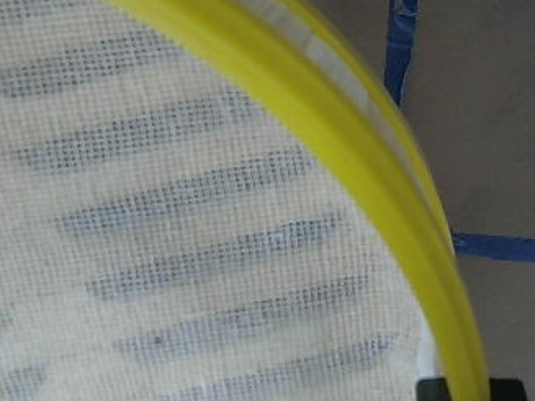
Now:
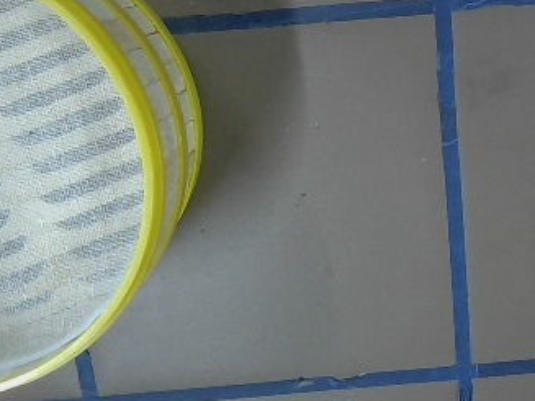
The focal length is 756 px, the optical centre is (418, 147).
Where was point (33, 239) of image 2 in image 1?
out of view
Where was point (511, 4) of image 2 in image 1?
[487, 255]
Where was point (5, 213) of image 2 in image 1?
out of view
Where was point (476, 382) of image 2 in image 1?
out of view
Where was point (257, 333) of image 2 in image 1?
out of view
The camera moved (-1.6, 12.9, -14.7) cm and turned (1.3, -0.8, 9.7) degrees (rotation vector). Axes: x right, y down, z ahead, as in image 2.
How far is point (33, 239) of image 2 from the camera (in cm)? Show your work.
Same point in image 1: out of view, so can't triangulate
Depth ≈ 38.5 cm
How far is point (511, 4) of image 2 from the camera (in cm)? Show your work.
Same point in image 1: (487, 255)
Lens distortion: small
With the camera's turn undone = (487, 255) rotated by (-1.3, 0.8, -9.7) degrees = (517, 259)
Shift in y = 259 − 4 = 255 px
Pixels from centre = 259 − 147 = 112 px
Depth = (focal length × move down − pixels from centre × move ahead) / shift = (756 × 12.9 − 112 × (-14.7)) / 255 = (9752.4 − (-1646.4)) / 255 = 11398.8 / 255 = 44.7 cm
